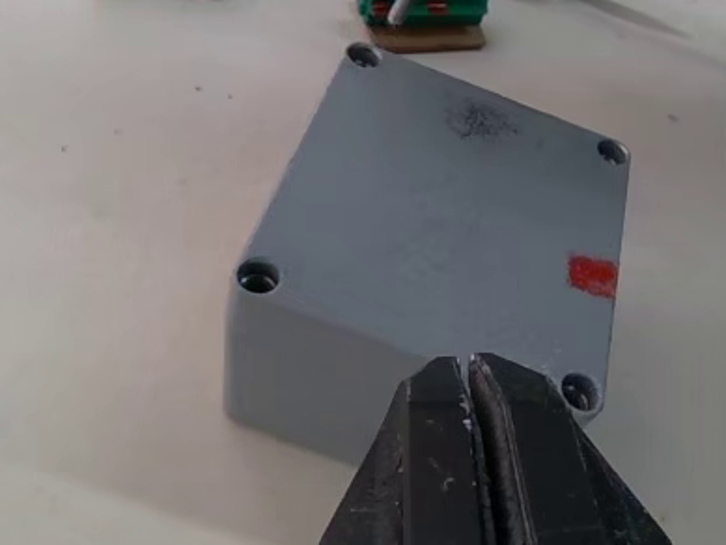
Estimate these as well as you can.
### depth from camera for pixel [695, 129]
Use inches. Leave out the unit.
10.9

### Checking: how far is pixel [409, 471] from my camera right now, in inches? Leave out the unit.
2.7

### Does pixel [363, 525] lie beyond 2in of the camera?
Yes.

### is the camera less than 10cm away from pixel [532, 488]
Yes.

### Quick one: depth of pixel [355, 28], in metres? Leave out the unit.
0.263

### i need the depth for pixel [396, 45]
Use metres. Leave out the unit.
0.257

